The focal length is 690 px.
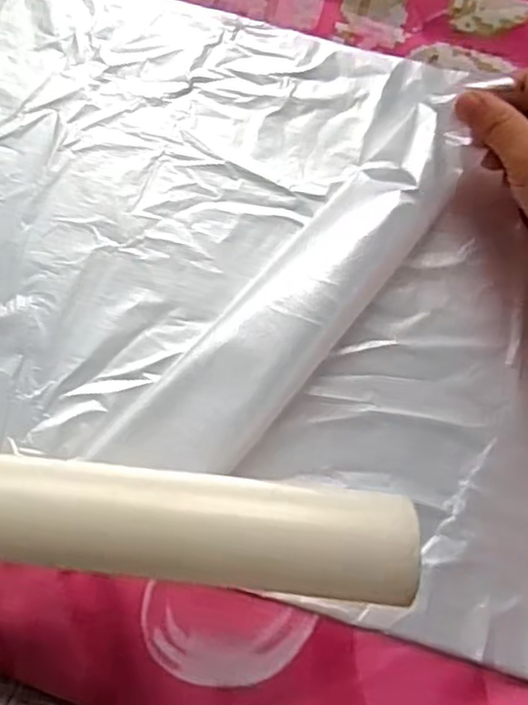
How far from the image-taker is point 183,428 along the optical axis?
13.60 inches

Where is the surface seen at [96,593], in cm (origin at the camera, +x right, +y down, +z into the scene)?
(-8.1, 11.3, 33.3)

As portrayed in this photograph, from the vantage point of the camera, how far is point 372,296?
1.212 ft

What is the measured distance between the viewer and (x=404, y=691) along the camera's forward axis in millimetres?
356

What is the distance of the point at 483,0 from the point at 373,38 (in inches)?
2.82

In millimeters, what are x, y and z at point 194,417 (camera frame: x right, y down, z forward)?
(-36, 31, 346)

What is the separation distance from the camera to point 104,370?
1.154 feet

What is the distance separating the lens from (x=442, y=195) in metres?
0.376

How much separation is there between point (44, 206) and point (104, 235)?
0.037 metres

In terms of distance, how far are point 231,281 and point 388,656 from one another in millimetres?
195

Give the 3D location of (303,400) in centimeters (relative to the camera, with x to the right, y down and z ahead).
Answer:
(1.8, 2.3, 36.3)

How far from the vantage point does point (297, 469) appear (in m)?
0.359

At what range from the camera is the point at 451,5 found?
41.8 cm

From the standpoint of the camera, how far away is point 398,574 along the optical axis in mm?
266

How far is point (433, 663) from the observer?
14.21 inches

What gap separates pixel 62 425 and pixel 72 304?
63mm

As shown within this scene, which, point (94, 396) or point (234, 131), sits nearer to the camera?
point (94, 396)

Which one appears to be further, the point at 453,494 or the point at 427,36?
the point at 427,36

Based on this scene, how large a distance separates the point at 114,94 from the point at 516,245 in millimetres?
239

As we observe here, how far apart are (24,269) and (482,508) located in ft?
0.865

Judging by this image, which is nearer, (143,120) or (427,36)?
(143,120)
